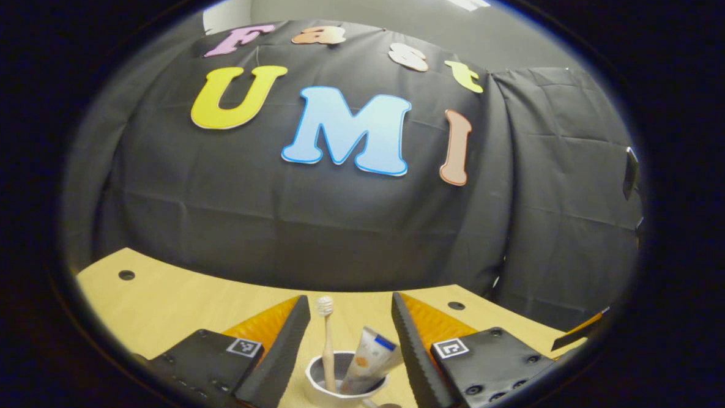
Which one's further back, the spot at (358, 126) or the spot at (359, 311)? Reply in plain English. -> The spot at (358, 126) lies farther out.
Determine whether the spot at (509, 211) is positioned at a distance of less than 490 millimeters from the camera. (yes/no) -> No
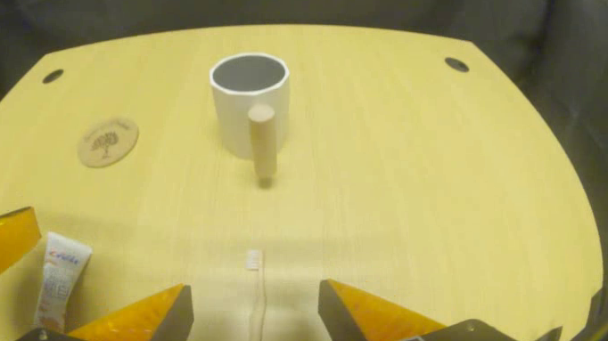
Which one's further back, the toothbrush at pixel (255, 334) or the spot at (101, 335)? Reply in plain English. -> The toothbrush at pixel (255, 334) lies farther out.
Determine whether the spot at (429, 207) is positioned at a distance of less than 140 millimeters from the camera. (yes/no) -> No
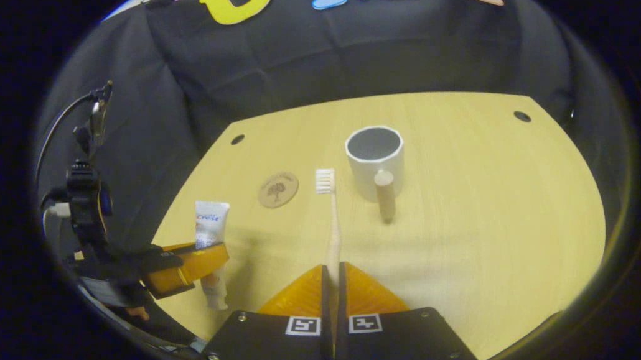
Which one's further back, the cork coaster at pixel (278, 189) or the toothbrush at pixel (335, 240)? Reply in plain English. -> The cork coaster lies farther out.
Determine whether the worktop at pixel (492, 227) is positioned at a distance of less than 100 millimeters from the camera. (yes/no) -> No
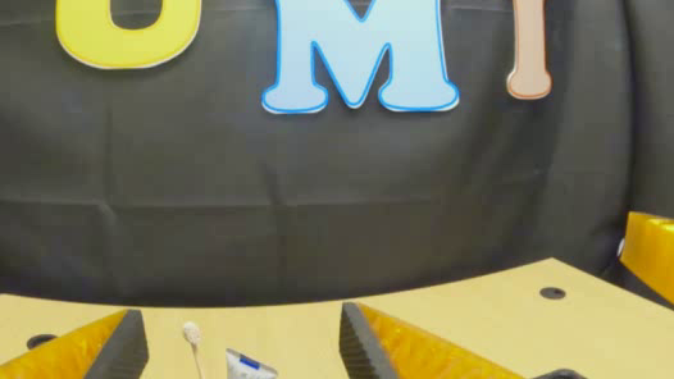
Determine whether the spot at (558, 213) is positioned at a distance of less than 1900 millimeters from the camera. (yes/no) -> Yes
